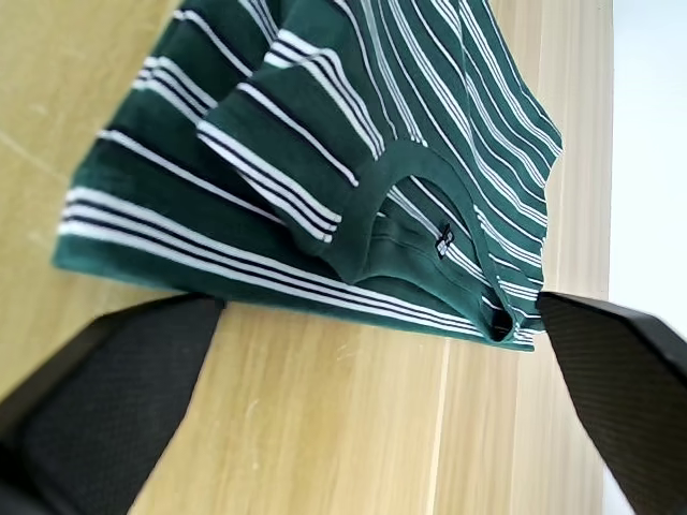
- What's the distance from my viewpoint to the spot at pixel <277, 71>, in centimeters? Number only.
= 11.6
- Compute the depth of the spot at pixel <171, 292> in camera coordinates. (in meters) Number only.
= 0.105
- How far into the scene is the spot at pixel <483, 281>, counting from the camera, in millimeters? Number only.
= 240
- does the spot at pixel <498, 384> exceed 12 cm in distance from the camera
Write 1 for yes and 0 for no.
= 1
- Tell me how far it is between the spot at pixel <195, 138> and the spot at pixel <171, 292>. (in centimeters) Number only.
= 4.9
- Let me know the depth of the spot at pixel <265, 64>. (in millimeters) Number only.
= 115
